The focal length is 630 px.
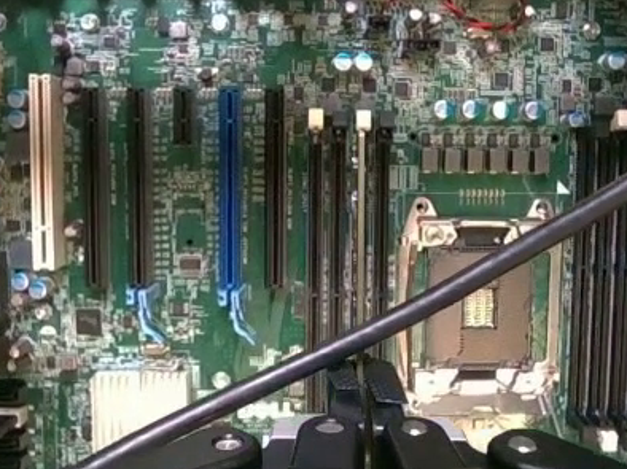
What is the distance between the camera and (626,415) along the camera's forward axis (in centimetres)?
29.7

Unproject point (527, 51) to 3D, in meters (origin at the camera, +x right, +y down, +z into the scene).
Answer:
(0.099, -0.084, 0.284)

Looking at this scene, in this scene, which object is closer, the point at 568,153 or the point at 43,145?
the point at 43,145

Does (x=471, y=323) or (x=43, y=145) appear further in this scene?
(x=471, y=323)

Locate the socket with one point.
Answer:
(471,296)

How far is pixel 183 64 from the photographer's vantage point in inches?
11.08

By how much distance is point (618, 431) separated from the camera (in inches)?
11.55

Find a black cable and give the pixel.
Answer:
(553,237)

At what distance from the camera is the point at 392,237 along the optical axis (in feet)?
0.956

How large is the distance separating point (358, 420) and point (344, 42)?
0.650ft

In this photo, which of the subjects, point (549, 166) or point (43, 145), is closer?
point (43, 145)

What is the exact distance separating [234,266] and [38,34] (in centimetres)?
13.7

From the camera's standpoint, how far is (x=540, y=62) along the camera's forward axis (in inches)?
11.21

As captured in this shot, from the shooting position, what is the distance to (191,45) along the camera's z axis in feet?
0.920

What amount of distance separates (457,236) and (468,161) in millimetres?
35

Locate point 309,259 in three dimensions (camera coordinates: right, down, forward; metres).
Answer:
(-0.002, 0.011, 0.290)

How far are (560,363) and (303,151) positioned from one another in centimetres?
15.9

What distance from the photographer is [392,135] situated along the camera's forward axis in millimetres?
273

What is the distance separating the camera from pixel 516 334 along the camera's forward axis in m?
0.297
